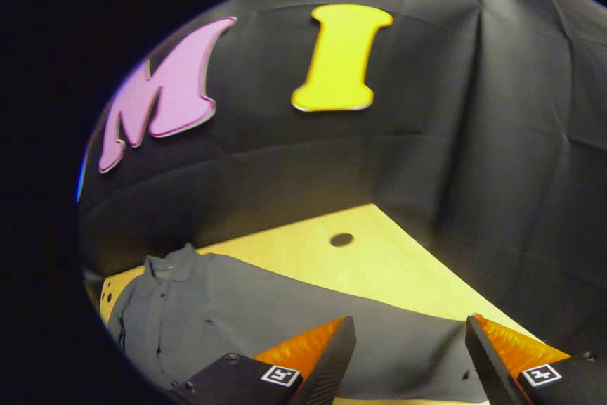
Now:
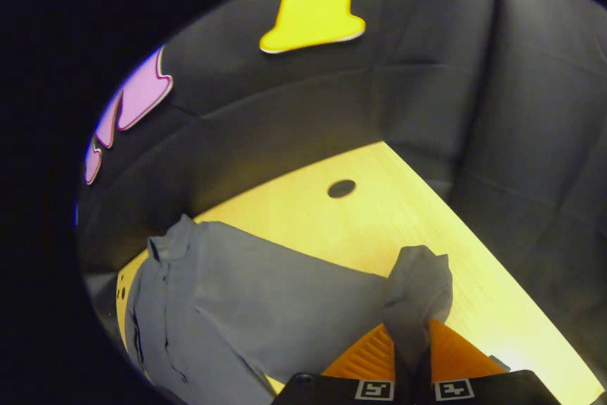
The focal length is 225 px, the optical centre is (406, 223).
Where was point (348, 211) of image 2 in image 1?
[349, 257]
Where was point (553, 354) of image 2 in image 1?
hidden
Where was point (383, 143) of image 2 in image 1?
[374, 206]
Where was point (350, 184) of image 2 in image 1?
[349, 237]
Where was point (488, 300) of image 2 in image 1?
hidden
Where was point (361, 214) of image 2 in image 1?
[361, 260]
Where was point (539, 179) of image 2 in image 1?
[506, 231]
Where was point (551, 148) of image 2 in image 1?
[515, 203]
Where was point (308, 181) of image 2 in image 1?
[311, 231]
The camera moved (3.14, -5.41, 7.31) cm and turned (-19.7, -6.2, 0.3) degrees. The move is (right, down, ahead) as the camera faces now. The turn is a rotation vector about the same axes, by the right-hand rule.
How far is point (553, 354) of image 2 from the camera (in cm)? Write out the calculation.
In image 1: hidden, so can't triangulate
Depth ≈ 17.6 cm
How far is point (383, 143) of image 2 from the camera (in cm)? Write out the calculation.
In image 1: (374, 206)
Lens distortion: too large to triangulate
Depth ≈ 53.7 cm
